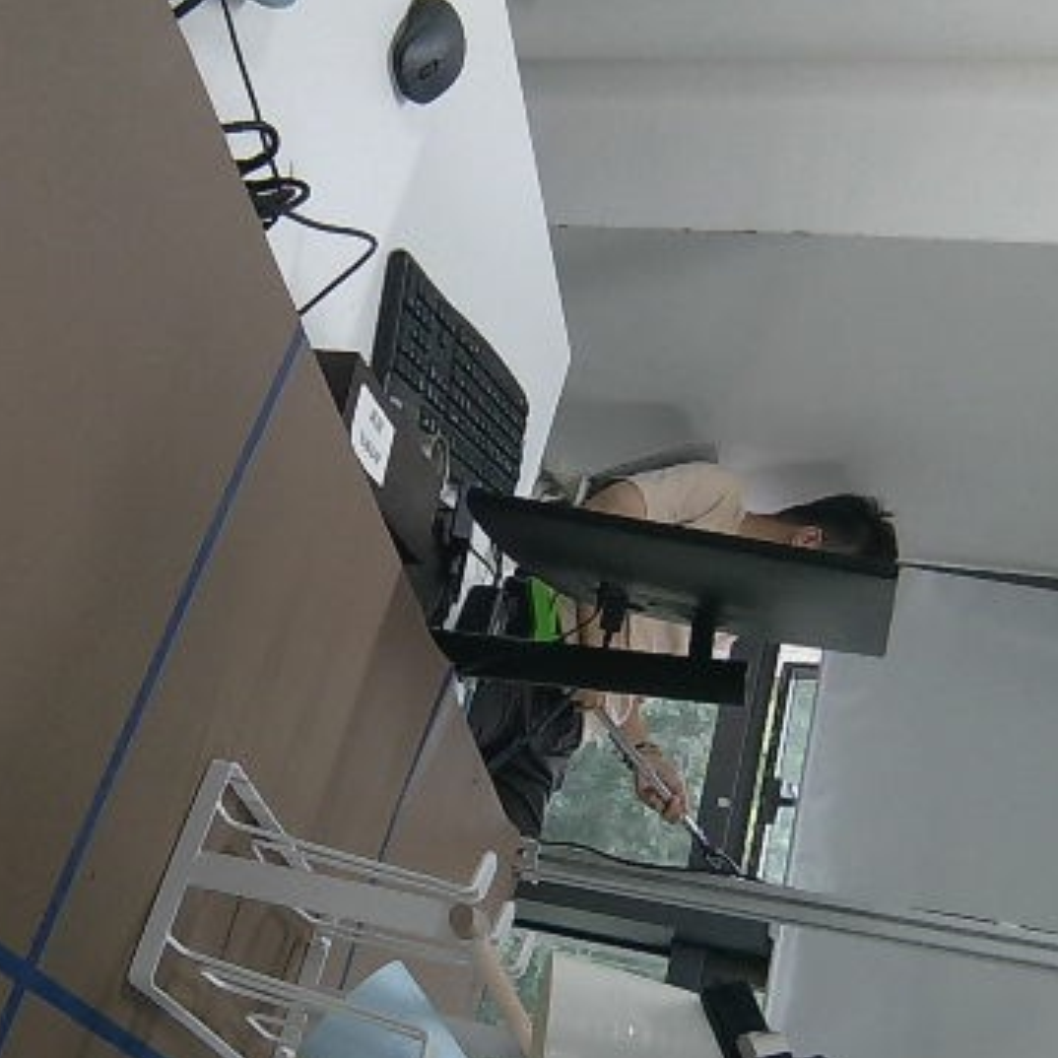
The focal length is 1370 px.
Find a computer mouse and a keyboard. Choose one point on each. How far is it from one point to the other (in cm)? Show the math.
Computer mouse: at (429, 45), depth ≈ 113.5 cm
Keyboard: at (435, 359), depth ≈ 126.7 cm
Offset across the image ≈ 23.0 cm
Depth offset = 126.7 − 113.5 = 13.2 cm
Straight-line distance = √(offset across the image² + depth offset²) = √(23.0² + 13.2²) = 26.5 cm
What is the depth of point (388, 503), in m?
1.069
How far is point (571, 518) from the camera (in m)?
1.003
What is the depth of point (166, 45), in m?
0.630
